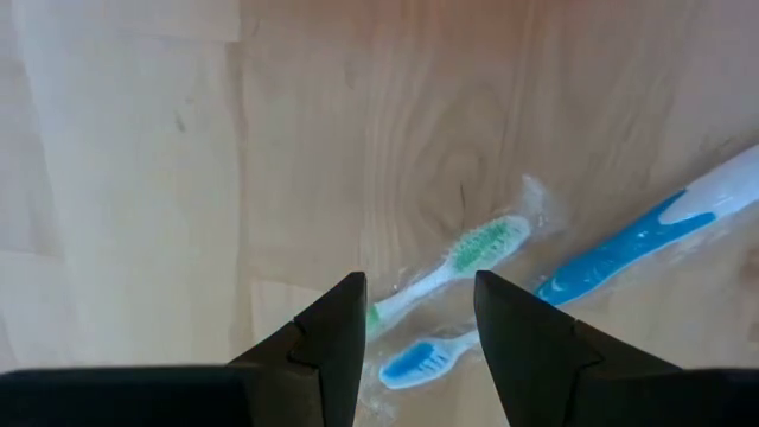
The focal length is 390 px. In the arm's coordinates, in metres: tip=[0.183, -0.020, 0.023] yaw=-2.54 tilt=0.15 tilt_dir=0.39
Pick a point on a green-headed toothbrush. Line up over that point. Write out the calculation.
Green-headed toothbrush: at (457, 263)
Spot straight below the gripper: (423, 239)
Gap right in the picture ~ 0.012 m
Gap up in the picture ~ -0.008 m
Picture right, in the arm's axes = (cos(yaw), sin(yaw)) = (cos(-2.54), sin(-2.54)) = (-0.824, -0.566)
Picture up, in the arm's axes = (-sin(yaw), cos(yaw)) = (0.566, -0.824)
Move = gap right * picture right + gap up * picture up = 0.012 * (-0.824, -0.566) + (-0.008) * (0.566, -0.824) = (-0.014, 0.000) m
Target = tip + move = (0.183, -0.020) + (-0.014, 0.000) = (0.169, -0.020) m
Distance to move = sqrt((-0.014)**2 + 0.000**2) = 0.014 m
Lined up to begin with (within 0.02 m)? 0.014 < 0.02, so yes
